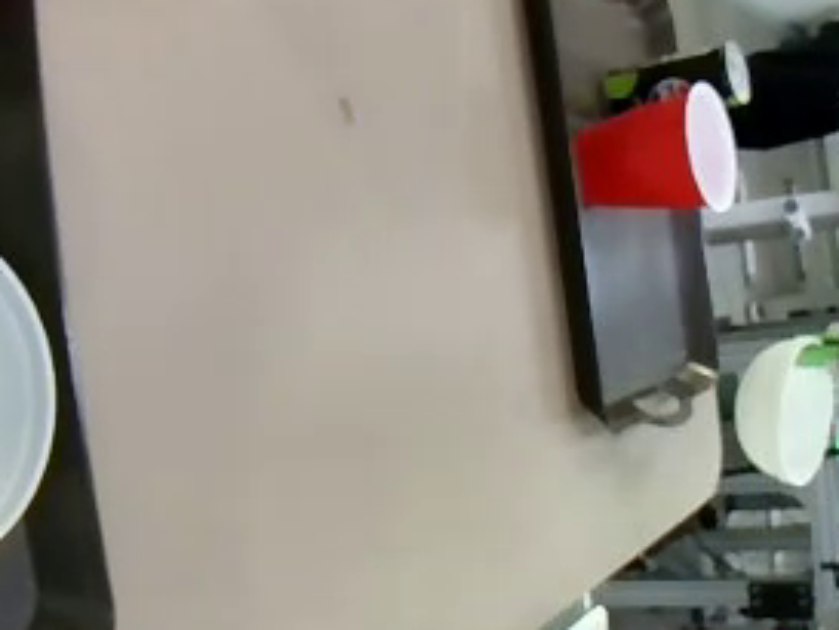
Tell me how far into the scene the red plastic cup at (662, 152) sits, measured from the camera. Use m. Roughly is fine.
0.80 meters
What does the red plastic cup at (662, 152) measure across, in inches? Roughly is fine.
3 inches
